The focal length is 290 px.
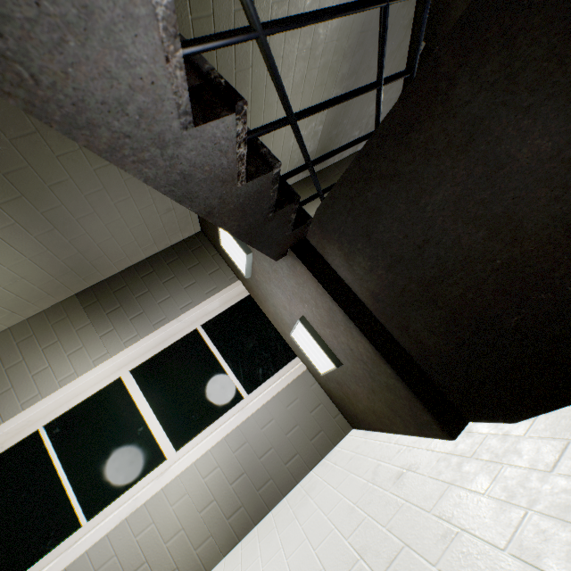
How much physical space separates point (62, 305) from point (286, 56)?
3.40 meters

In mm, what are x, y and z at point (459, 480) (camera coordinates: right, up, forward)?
(797, -895, 1311)

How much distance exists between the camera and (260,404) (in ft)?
9.79

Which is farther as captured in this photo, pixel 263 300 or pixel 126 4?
pixel 263 300

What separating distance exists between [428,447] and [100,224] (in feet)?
10.5

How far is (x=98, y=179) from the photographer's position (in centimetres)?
234

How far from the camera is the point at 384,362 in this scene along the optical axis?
5.76 ft

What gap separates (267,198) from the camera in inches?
50.9

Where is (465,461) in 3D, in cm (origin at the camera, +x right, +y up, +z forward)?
(87, -86, 139)

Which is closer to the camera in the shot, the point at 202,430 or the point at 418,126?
the point at 418,126

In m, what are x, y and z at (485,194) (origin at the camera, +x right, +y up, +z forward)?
(0.86, 0.39, 1.23)

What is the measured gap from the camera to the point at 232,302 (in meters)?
3.59

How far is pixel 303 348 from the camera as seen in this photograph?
9.02ft

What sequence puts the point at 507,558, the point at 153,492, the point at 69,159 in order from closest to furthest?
the point at 507,558
the point at 69,159
the point at 153,492

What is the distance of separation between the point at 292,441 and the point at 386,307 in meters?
1.97

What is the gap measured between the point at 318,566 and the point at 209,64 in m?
2.25

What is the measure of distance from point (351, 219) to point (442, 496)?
4.65ft

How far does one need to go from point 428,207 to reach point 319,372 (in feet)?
6.09

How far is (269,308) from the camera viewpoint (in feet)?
10.3

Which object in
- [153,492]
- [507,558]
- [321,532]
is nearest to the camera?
[507,558]

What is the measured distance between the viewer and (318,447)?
2916 mm

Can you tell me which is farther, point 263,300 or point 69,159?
point 263,300

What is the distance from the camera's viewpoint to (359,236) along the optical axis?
162 centimetres
